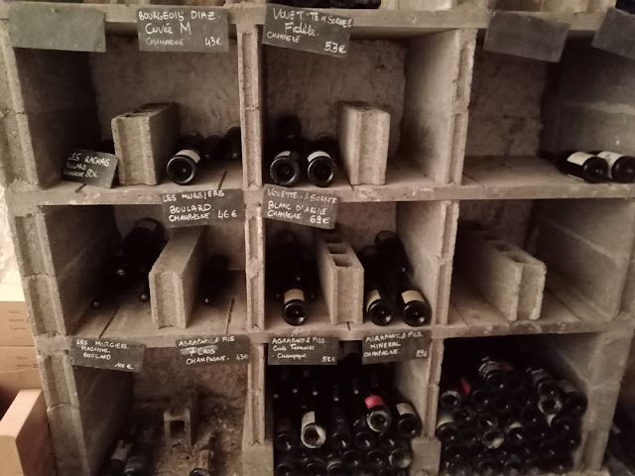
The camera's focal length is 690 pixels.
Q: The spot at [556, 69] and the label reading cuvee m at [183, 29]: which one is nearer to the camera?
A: I'd say the label reading cuvee m at [183, 29].
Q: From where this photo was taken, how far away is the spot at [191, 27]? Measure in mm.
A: Somewhere near 1718mm.
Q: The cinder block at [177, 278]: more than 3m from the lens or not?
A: no
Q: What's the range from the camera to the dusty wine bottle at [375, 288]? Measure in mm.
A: The dusty wine bottle at [375, 288] sits about 2077mm away.
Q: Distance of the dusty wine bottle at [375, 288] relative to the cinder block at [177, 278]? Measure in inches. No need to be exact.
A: 23in or so.
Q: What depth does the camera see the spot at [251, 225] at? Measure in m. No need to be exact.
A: It's roughly 1.86m from the lens.
